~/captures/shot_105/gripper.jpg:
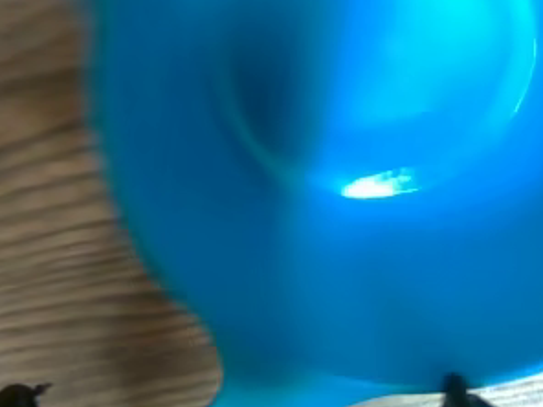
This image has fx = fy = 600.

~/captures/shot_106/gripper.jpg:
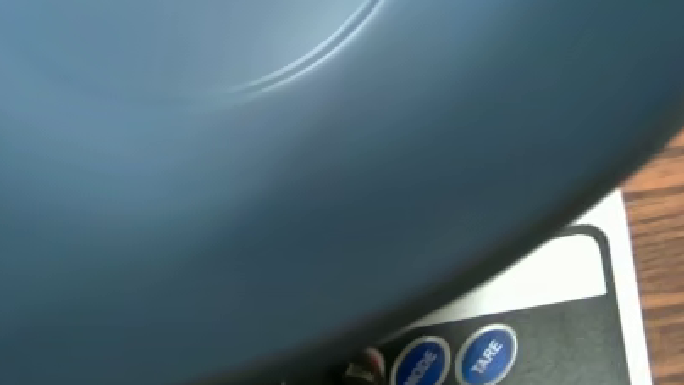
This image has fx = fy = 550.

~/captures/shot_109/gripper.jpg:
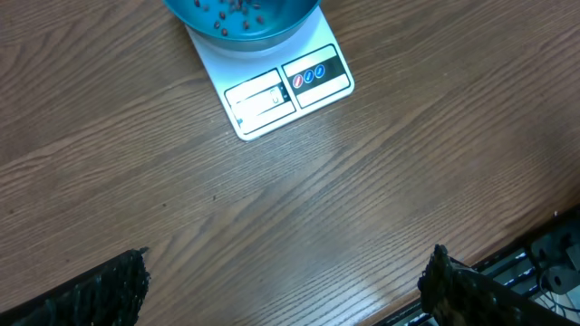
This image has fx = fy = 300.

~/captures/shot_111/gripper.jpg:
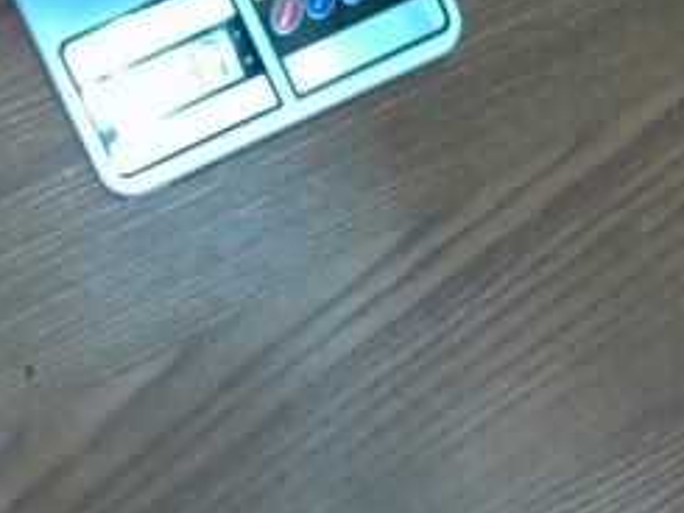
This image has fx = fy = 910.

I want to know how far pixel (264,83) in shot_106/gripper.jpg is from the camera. 4 inches
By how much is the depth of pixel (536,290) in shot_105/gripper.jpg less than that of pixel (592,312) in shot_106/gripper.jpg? 1 inch
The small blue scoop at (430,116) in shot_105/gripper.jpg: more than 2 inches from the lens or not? yes
